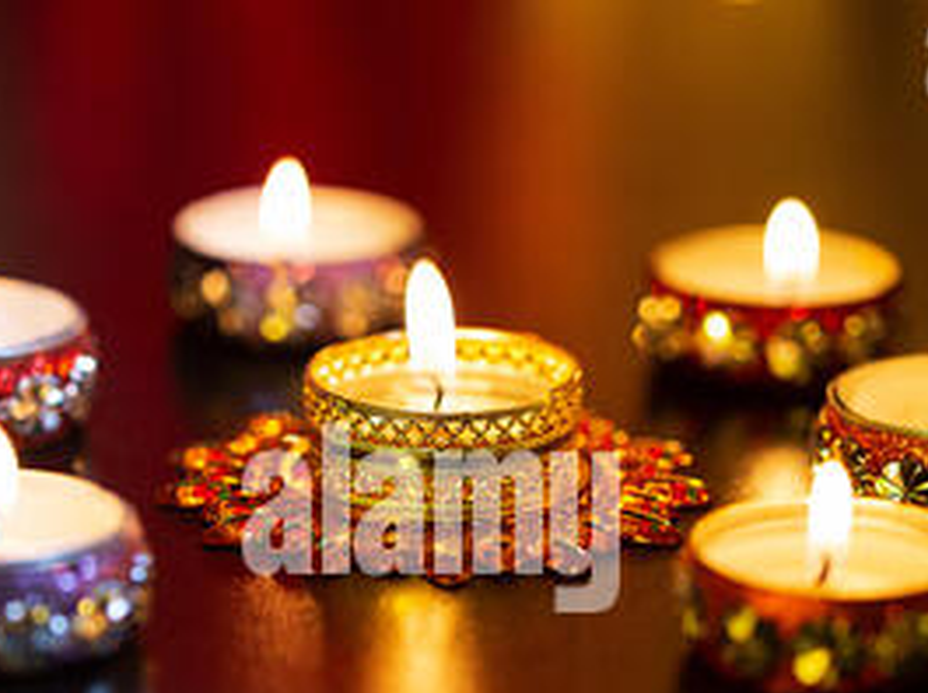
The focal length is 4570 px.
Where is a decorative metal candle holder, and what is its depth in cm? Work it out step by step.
Location: (292, 435)
Endpoints: (166, 484), (705, 498)
Size in pixels = √((705 - 166)² + (498 - 484)²) = 539 px
Actual size ≈ 7.9 cm
Depth = focal length · actual size / size in pixels = 4570 · 7.9 / 539 = 67.0 cm
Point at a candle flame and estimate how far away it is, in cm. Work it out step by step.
Location: (828, 519)
Endpoints: (821, 582), (831, 460)
Size in pixels = √((831 - 821)² + (582 - 460)²) = 122 px
Actual size ≈ 1.6 cm
Depth = focal length · actual size / size in pixels = 4570 · 1.6 / 122 = 59.9 cm
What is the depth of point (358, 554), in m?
0.642
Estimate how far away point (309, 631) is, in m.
0.622
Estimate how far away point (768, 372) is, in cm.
71.3
